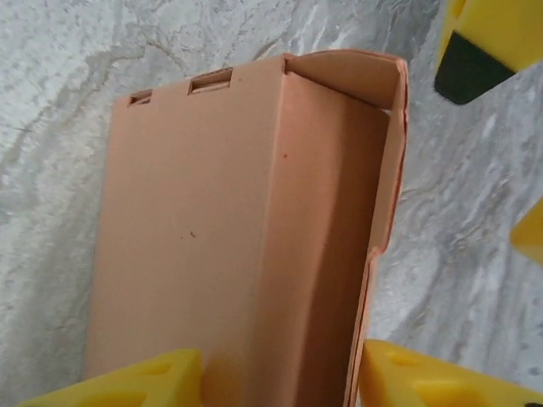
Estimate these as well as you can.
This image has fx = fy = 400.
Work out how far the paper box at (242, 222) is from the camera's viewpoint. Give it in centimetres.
Around 8.7 cm.
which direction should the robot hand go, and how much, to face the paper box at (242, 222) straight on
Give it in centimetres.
0.8 cm to the left, 3.3 cm up.
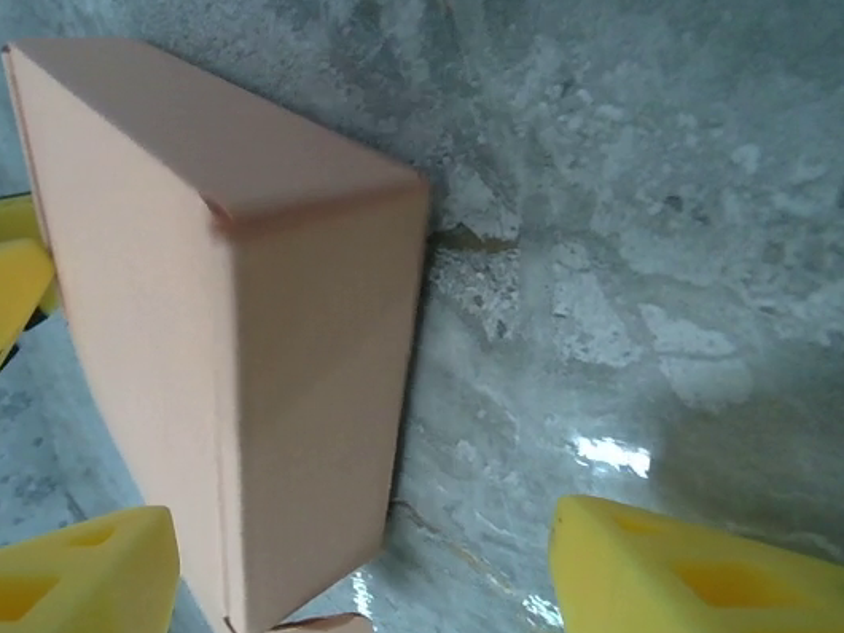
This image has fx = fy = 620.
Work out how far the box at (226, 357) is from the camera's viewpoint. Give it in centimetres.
Around 9.5 cm.
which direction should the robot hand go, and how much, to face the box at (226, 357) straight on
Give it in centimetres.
2.1 cm to the left, 2.2 cm up.
